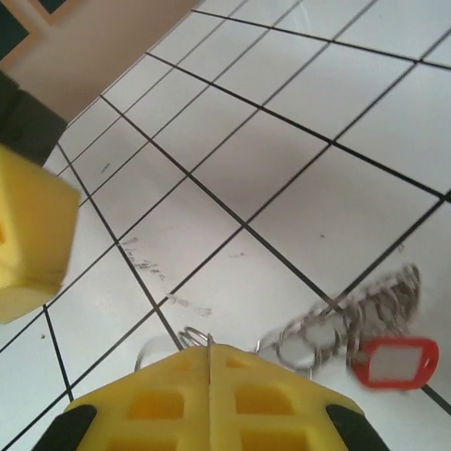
what is distance of the red key tag to the camera
[centimetres] Reply in plain English.
Answer: The distance between the lens and the red key tag is 20.6 cm.
The red key tag: how wide? [centimetres] Reply in plain English.
Answer: A gripper closing on the red key tag needs an opening of about 2.8 cm.
